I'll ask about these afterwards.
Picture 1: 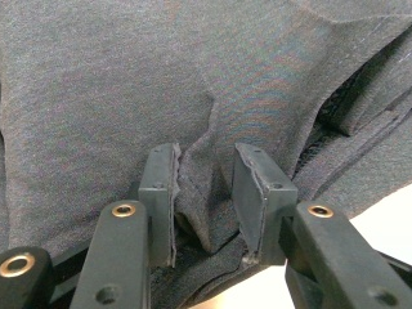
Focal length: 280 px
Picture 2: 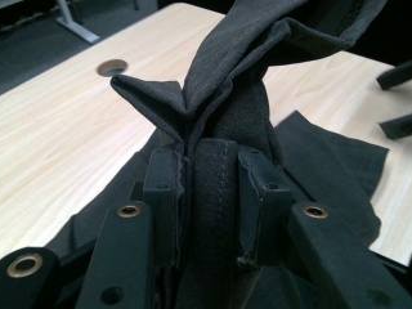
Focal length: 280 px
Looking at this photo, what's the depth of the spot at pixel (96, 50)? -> Its depth is about 19.6 in.
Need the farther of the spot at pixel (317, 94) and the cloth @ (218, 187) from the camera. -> I'd go with the spot at pixel (317, 94).
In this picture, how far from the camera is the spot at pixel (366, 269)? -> 2.2 in from the camera.
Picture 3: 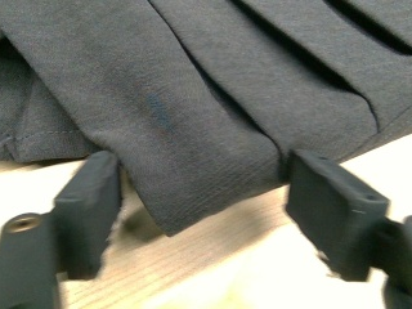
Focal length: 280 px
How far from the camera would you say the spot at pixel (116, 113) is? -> 4.3 in from the camera.
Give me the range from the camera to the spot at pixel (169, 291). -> About 4.6 in from the camera.
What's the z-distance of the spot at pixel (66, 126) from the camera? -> I'd estimate 4.8 in.
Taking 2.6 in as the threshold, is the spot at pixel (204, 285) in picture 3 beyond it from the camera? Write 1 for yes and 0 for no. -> 1
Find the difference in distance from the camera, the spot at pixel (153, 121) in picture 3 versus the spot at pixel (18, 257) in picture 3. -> 2.1 in, approximately.
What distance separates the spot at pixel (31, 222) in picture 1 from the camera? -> 4.5 in, roughly.
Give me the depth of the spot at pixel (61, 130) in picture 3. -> 4.7 in.
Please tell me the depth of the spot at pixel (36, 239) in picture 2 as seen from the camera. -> Roughly 10.1 in.
